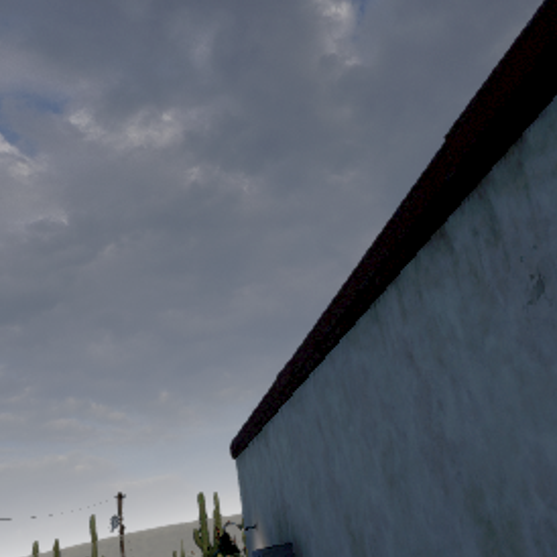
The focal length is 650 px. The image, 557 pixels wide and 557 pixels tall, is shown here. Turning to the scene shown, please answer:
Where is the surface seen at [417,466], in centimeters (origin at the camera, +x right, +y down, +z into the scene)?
(88, 113, 406)

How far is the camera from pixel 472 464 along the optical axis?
3.35m

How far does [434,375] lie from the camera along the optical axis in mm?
3684

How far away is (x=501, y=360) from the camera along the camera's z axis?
2.96 m

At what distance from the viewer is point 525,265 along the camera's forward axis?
2672mm

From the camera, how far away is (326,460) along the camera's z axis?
20.3 ft

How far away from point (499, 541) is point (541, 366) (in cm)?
103

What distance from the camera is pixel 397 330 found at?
163 inches

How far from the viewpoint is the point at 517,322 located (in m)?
2.79

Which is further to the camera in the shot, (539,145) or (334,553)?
(334,553)

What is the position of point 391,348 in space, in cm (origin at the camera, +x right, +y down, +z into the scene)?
(76, 44, 428)

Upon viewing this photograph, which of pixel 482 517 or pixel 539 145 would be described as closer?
pixel 539 145

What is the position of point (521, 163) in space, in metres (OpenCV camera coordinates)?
(1.02, -0.49, 2.61)

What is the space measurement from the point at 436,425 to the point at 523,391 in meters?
1.00

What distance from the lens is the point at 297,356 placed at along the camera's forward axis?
21.5 feet

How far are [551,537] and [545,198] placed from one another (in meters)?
1.41

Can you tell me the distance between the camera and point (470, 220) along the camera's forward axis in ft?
10.1

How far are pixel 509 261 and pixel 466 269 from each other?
0.39 metres

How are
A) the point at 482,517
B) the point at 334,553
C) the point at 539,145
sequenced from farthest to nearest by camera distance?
1. the point at 334,553
2. the point at 482,517
3. the point at 539,145

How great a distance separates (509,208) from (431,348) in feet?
3.84

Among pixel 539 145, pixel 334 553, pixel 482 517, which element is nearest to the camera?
pixel 539 145

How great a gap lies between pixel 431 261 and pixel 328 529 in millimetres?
3724
